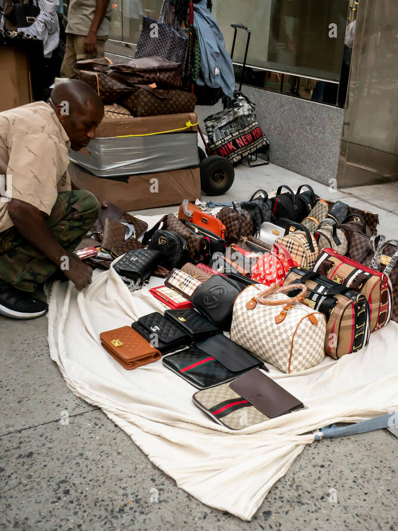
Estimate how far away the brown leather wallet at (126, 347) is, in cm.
278.3
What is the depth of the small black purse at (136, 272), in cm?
354.9
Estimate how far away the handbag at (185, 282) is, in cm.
343.2
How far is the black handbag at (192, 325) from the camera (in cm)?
302.0
